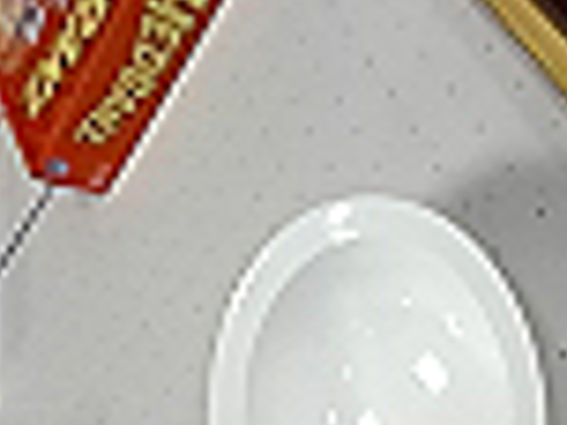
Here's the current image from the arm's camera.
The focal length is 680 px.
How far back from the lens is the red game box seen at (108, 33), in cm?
43.1 centimeters
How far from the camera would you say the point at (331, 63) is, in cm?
34.4 centimeters
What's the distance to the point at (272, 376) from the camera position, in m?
0.275 meters
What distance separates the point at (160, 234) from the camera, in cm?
44.4 centimeters
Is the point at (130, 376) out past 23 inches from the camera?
no
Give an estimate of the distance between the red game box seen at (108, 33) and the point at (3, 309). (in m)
0.293 meters
